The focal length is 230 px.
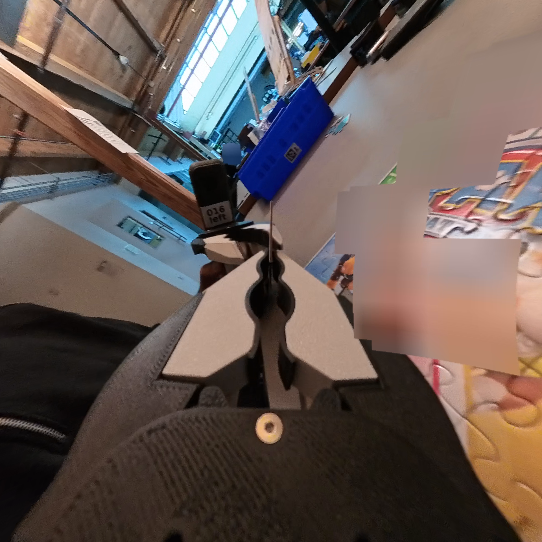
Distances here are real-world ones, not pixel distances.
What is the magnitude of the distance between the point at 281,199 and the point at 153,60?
625.4cm

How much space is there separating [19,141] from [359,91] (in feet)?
14.498

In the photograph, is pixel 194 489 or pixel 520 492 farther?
pixel 520 492

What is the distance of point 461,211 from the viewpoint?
150 millimetres

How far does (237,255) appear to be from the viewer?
0.177 metres

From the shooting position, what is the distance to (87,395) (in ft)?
0.812

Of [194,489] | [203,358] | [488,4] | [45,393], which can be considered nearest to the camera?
[194,489]

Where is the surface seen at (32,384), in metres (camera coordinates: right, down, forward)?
(-0.246, 0.118, 0.235)

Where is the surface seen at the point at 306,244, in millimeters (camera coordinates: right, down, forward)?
(48, -36, 308)

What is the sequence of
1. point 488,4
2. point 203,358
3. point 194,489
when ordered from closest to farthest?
1. point 194,489
2. point 203,358
3. point 488,4

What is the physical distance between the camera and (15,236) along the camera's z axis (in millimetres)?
3258

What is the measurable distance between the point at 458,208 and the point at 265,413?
17.9 cm

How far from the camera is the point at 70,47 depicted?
3083mm

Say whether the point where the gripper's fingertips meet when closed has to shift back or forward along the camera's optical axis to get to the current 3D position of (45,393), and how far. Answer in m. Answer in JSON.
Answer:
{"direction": "forward", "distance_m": 0.081}

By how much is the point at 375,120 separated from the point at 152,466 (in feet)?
1.449

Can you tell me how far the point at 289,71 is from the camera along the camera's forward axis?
1.021 meters

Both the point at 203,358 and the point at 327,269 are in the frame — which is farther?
the point at 327,269

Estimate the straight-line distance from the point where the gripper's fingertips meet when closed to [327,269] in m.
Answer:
0.104

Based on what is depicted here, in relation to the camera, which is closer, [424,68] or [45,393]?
[45,393]

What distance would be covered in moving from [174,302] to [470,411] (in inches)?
177.43

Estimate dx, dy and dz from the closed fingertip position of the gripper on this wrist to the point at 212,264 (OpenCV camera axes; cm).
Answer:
(-7.3, 0.7, 13.4)

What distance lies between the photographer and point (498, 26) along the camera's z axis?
22.6 centimetres

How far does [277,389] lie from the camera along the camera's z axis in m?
0.200

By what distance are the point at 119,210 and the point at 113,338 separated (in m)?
5.294

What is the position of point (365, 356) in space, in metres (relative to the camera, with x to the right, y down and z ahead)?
(0.029, 0.026, 0.070)

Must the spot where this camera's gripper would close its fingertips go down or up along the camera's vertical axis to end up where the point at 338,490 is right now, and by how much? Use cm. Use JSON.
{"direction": "down", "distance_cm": 5.4}

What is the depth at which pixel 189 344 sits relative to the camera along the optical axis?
7.3 centimetres
